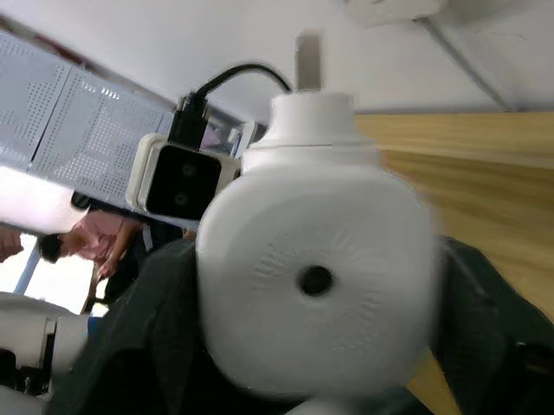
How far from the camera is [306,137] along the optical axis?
8.2 centimetres

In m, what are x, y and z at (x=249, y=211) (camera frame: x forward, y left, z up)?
(0.076, 0.006, -0.001)

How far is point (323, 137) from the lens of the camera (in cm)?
8.2

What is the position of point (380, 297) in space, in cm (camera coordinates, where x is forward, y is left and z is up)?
(7.9, -2.4, -2.1)

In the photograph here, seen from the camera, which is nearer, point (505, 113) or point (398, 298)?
point (398, 298)

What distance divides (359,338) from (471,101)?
0.42m

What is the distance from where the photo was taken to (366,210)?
0.08m

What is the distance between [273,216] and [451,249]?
0.141 ft

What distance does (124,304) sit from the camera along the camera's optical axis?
0.211ft

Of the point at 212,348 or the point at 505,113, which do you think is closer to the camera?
the point at 212,348

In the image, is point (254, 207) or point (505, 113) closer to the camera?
point (254, 207)

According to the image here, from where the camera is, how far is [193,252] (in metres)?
0.08

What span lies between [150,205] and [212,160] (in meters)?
0.05

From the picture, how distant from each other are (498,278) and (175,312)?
6.7 cm

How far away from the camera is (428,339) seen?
8.0cm

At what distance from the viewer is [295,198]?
7.6 centimetres

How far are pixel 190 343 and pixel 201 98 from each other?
178 millimetres

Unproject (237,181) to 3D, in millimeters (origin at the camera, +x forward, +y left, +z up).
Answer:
(81, 9, 6)

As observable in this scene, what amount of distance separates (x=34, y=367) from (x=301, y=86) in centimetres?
35.9

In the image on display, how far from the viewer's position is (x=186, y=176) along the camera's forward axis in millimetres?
205

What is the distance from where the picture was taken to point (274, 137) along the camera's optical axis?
0.09 m
